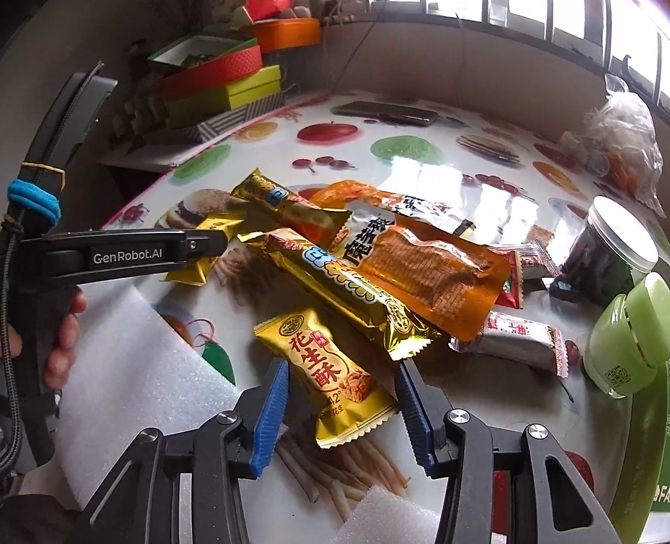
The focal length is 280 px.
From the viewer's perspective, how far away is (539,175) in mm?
264

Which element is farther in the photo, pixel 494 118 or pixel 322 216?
pixel 494 118

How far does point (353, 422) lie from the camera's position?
93mm

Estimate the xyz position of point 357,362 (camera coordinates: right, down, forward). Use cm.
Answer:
(1.1, 4.5, 13.3)

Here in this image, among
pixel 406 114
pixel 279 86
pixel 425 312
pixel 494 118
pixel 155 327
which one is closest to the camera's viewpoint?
pixel 425 312

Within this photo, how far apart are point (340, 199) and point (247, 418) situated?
0.565ft

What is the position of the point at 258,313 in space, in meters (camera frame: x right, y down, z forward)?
(-0.046, 0.024, 0.159)

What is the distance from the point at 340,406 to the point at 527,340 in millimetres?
97

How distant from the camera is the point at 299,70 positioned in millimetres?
557

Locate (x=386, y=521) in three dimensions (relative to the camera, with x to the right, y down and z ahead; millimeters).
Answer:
(21, 102, 76)

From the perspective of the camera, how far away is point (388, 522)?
0.076 metres

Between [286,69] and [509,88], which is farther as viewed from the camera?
[286,69]

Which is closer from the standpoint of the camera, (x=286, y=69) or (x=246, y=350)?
(x=246, y=350)

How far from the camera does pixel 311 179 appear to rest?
0.258 m

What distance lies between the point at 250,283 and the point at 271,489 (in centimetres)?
12.5

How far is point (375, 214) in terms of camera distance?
0.185m

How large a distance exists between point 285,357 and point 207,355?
5.8 cm

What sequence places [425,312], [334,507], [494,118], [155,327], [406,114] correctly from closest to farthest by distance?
[334,507] < [425,312] < [155,327] < [406,114] < [494,118]

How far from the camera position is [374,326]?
12.4cm

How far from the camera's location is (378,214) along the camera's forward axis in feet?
0.603

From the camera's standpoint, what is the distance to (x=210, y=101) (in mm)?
431

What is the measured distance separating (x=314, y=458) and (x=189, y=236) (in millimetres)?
140

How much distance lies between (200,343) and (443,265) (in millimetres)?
146
